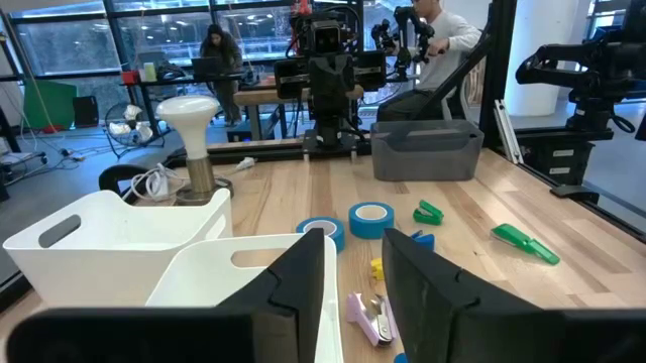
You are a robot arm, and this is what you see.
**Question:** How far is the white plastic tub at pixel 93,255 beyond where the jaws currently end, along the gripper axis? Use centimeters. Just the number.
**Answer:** 15.8

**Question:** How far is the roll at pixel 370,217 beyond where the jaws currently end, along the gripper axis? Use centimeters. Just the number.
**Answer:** 30.9

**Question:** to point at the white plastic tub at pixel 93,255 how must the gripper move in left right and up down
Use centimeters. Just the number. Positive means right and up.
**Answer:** [-22.2, -10.6]

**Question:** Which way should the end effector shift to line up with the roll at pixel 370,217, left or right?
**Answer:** right

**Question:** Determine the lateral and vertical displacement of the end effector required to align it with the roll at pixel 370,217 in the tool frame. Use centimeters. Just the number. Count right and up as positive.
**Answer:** [5.1, -13.9]

